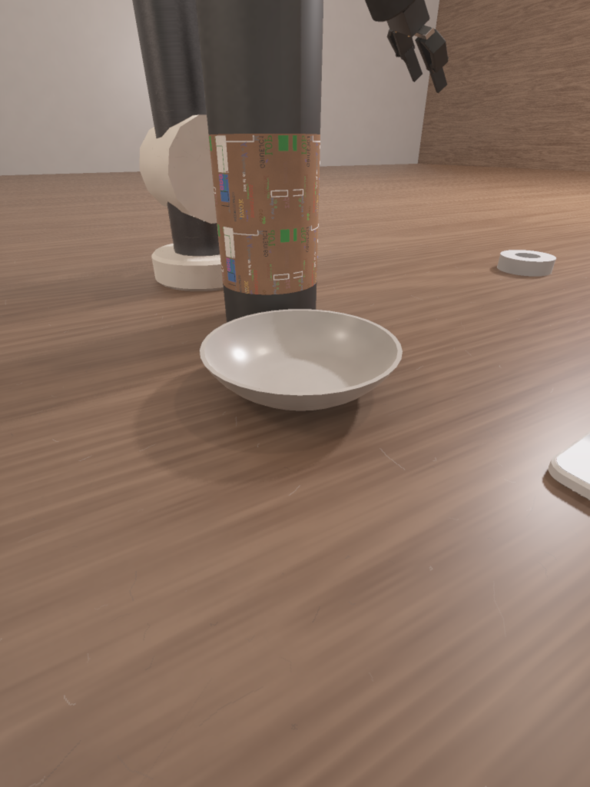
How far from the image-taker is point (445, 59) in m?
0.52

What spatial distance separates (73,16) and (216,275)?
2.91 meters

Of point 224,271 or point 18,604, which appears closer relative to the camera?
point 18,604

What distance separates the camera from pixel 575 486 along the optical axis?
0.20 meters

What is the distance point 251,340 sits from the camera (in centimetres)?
32.0

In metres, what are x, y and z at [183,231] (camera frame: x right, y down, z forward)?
(-0.131, -0.189, 0.476)

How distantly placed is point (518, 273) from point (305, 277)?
13.72 inches

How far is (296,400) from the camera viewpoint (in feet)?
0.74

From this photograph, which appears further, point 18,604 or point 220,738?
point 18,604

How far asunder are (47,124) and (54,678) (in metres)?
3.19

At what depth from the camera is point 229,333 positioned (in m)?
0.31

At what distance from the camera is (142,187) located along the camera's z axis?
1.68m

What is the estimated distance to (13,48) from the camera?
2229 millimetres

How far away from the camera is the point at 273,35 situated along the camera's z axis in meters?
0.26

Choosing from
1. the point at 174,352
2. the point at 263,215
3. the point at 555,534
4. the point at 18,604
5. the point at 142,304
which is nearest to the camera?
the point at 18,604

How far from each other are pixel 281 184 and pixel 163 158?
0.19m

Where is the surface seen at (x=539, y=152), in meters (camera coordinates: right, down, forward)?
(1.691, -1.665, 2.810)
